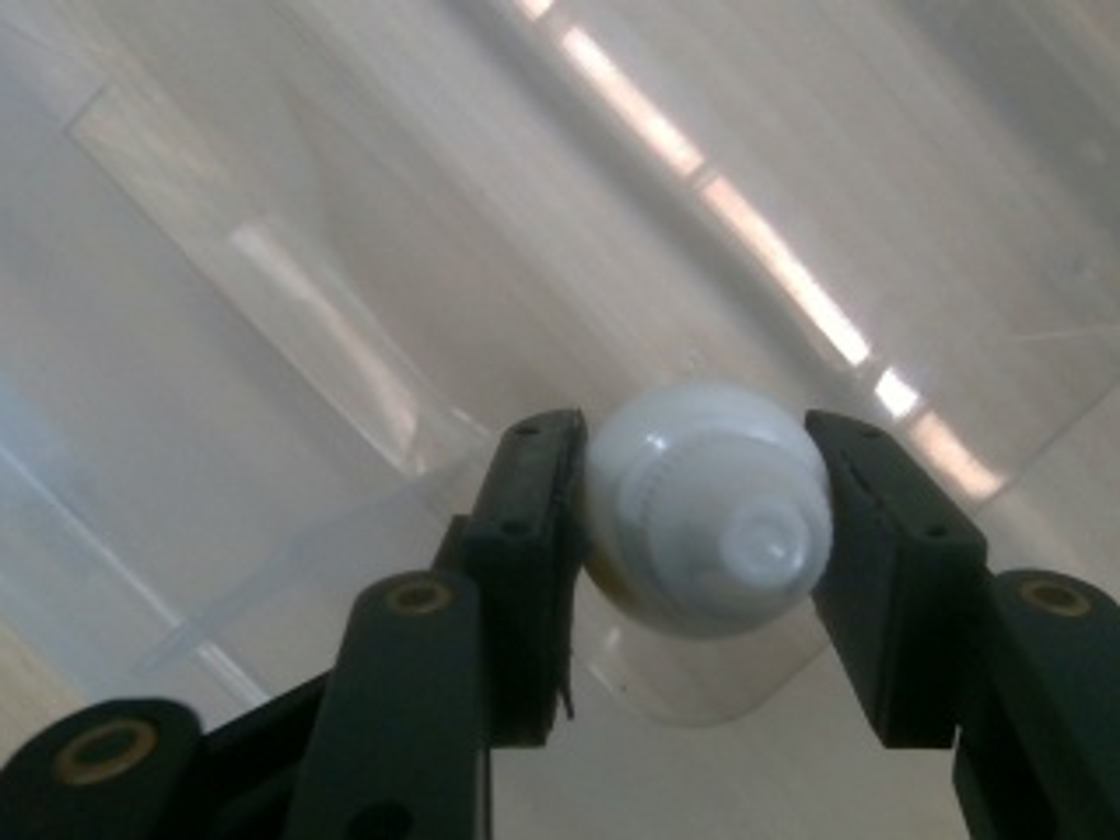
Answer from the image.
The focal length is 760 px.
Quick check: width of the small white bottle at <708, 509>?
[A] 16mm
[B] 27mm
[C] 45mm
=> [B] 27mm
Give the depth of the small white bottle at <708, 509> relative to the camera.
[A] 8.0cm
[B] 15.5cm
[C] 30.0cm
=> [A] 8.0cm
